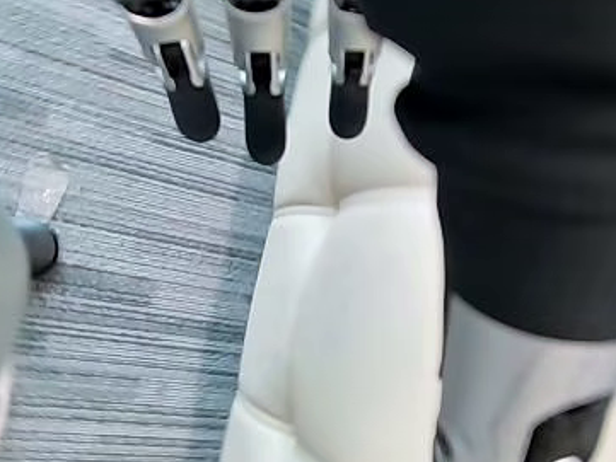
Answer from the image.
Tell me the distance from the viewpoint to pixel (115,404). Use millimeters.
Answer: 575 mm.
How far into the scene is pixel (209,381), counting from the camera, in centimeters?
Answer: 62 cm.
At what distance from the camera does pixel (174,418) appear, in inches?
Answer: 24 in.
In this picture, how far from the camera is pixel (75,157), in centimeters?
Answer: 57 cm.
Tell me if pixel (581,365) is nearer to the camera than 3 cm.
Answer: No.
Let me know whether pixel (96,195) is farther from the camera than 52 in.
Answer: No.
